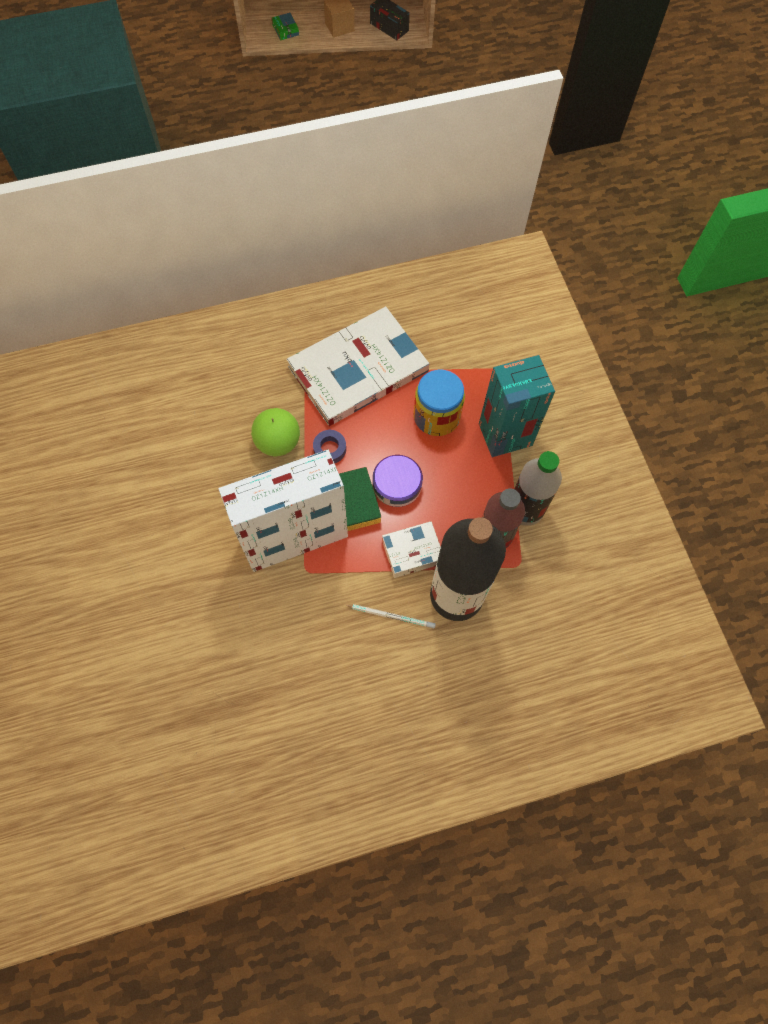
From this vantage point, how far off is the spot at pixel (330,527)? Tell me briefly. 127 centimeters.
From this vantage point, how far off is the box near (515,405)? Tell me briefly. 124 centimeters.
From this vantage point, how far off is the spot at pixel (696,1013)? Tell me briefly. 176 centimeters.
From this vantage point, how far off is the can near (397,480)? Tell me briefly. 135 centimeters.
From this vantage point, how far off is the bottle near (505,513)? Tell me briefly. 122 centimeters.
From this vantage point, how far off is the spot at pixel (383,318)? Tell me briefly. 148 centimeters.
